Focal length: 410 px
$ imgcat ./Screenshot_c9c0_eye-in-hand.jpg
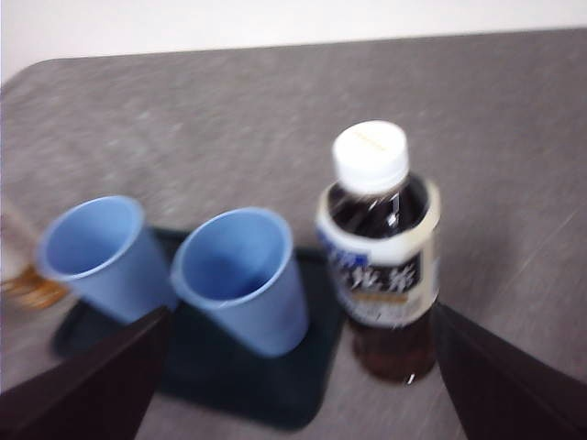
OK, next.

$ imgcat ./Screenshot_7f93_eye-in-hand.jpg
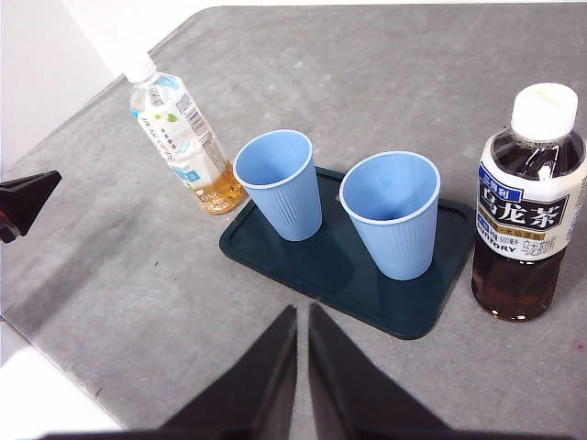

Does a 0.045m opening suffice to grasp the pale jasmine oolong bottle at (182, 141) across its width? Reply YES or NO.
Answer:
NO.
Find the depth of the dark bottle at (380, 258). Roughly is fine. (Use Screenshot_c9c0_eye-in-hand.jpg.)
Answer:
0.19m.
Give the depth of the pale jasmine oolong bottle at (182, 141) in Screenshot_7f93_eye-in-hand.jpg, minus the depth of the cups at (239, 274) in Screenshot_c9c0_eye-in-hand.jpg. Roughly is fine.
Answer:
0.11m.
